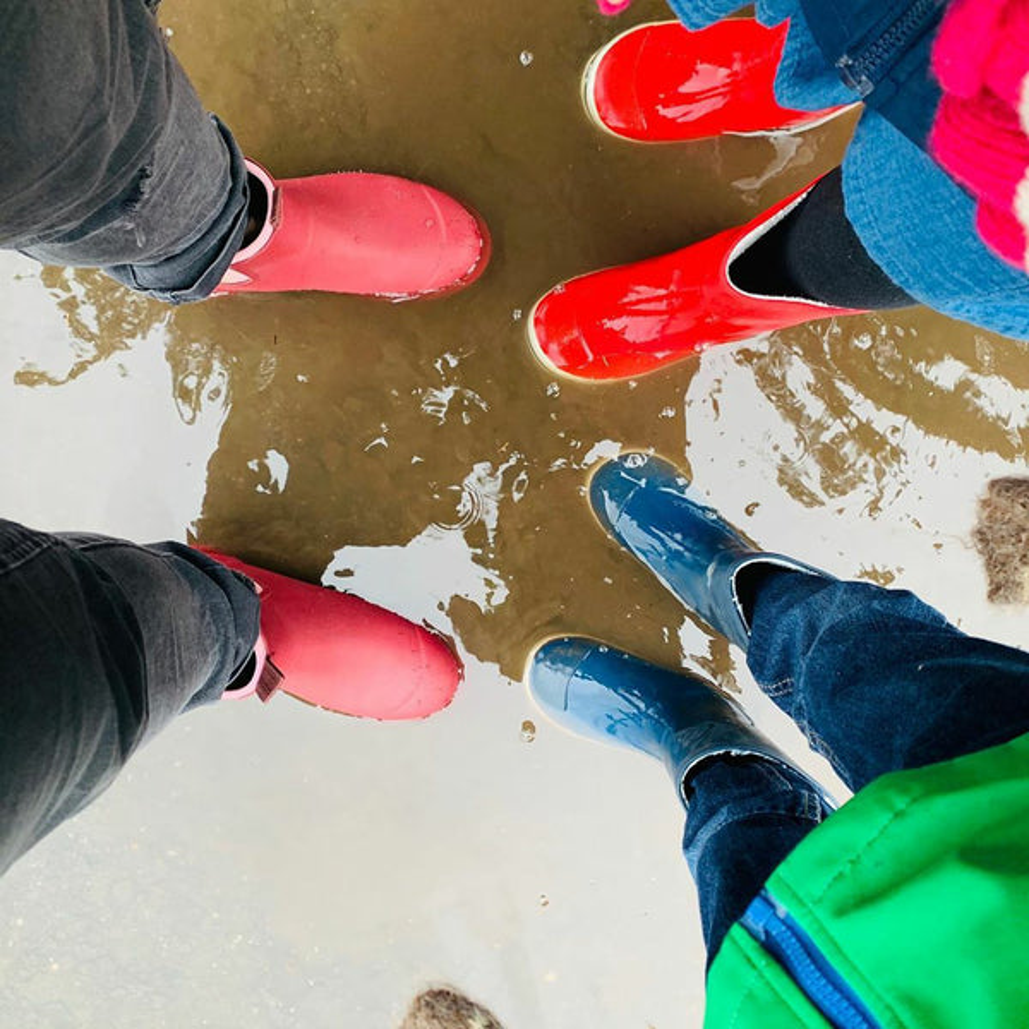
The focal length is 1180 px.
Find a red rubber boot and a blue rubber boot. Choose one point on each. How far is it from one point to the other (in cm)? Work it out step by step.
Red rubber boot: at (662, 309), depth ≈ 87.8 cm
Blue rubber boot: at (640, 705), depth ≈ 91.8 cm
Offset in the image plane ≈ 30.0 cm
Depth offset = 91.8 − 87.8 = 4.0 cm
Distance = √(offset in the image plane² + depth offset²) = √(30.0² + 4.0²) = 30.3 cm
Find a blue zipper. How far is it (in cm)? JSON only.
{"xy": [805, 964], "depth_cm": 54.2}
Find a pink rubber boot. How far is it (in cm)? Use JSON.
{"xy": [357, 239], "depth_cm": 84.3}
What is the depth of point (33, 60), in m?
0.553
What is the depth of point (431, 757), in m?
0.933
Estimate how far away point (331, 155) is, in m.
0.903
